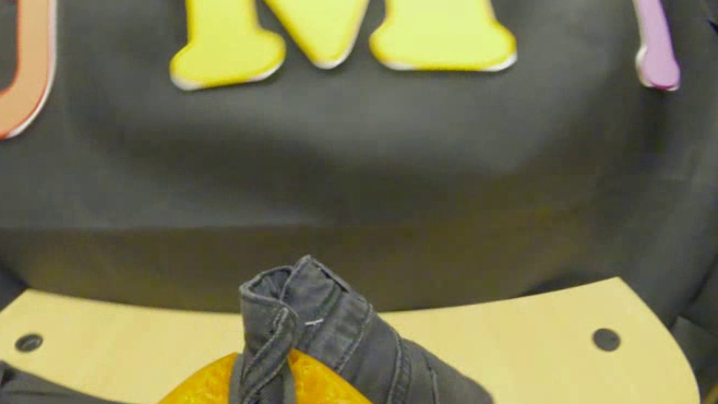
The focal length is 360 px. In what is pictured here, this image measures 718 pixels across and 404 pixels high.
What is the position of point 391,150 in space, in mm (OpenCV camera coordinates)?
(44, -76, 455)

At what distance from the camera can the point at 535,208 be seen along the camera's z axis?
1.746ft

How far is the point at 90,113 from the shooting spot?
37.8cm

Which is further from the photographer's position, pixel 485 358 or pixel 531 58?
pixel 485 358

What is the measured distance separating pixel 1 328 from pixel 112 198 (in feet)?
1.786

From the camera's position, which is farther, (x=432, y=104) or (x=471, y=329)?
(x=471, y=329)

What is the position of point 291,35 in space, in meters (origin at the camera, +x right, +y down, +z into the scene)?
(-0.067, -0.226, 0.371)

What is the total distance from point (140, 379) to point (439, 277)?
0.548 metres

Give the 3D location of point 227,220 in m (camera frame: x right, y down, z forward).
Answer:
(-0.194, 0.031, 0.492)

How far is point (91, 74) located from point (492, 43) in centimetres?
54.5

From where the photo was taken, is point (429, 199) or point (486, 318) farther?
point (486, 318)

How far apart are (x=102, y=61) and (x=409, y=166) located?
0.457 meters

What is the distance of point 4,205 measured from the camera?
16.25 inches

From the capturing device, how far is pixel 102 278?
1.741 ft

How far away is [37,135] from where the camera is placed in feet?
1.256

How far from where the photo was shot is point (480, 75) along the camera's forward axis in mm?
411

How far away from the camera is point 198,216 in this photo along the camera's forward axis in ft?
1.592

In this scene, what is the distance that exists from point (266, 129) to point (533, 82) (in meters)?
0.371

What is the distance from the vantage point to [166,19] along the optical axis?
1.114 ft

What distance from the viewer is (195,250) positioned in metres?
0.514

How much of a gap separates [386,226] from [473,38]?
1.061ft
